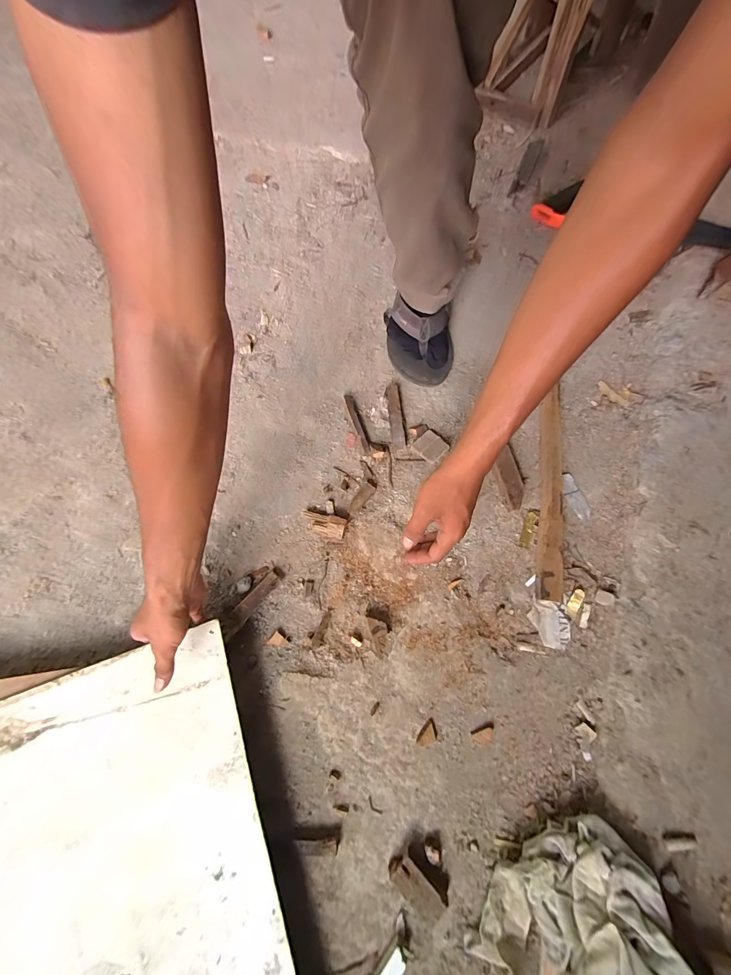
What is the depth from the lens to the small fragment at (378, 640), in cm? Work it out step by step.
Edges: (377, 618), (377, 657)
Real size across the line of sight ~ 5.2 cm
Size in the image = 657 - 618 = 39 px
Focal length ~ 360 px
Distance from the camera = focal length * real size / size in the image = 360 * 5.2 / 39 = 48.0 cm
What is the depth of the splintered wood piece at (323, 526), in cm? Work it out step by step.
Edges: (303, 513), (347, 528)
Real size across the line of sight ~ 7.0 cm
Size in the image = sqrt((347 - 303)**2 + (528 - 513)**2) = 46 px
Distance from the camera = focal length * real size / size in the image = 360 * 7.0 / 46 = 54.8 cm
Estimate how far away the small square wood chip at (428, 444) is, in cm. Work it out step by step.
Edges: (416, 437), (440, 460)
Real size across the line of sight ~ 5.3 cm
Size in the image = sqrt((440 - 416)**2 + (460 - 437)**2) = 33 px
Distance from the camera = focal length * real size / size in the image = 360 * 5.3 / 33 = 57.8 cm
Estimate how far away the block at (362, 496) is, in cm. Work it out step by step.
Edges: (373, 483), (349, 515)
Real size across the line of sight ~ 6.2 cm
Size in the image = sqrt((373 - 349)**2 + (515 - 483)**2) = 40 px
Distance from the camera = focal length * real size / size in the image = 360 * 6.2 / 40 = 55.8 cm
